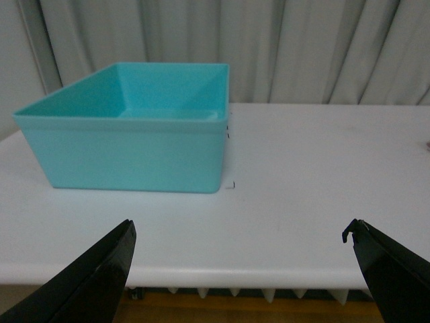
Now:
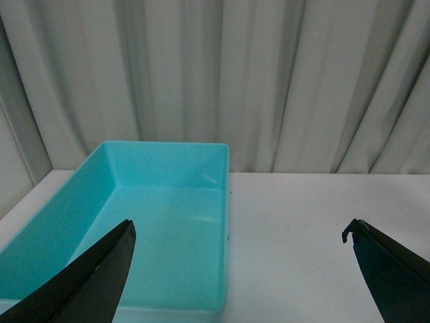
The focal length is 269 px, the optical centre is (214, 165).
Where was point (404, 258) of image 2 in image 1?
on the gripper
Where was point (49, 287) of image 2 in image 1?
on the gripper
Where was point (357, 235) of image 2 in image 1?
on the gripper
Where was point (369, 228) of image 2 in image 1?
on the gripper
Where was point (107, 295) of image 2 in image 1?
on the gripper
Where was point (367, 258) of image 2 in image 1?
on the gripper
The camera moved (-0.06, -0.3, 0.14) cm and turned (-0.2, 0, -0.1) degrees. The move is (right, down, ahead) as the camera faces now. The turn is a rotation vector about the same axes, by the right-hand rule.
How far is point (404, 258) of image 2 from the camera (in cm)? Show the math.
In image 1: it moves with the camera, so can't triangulate
Estimated depth ≈ 7.7 cm
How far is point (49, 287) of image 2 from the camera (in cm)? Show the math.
In image 1: it moves with the camera, so can't triangulate
Estimated depth ≈ 6.6 cm
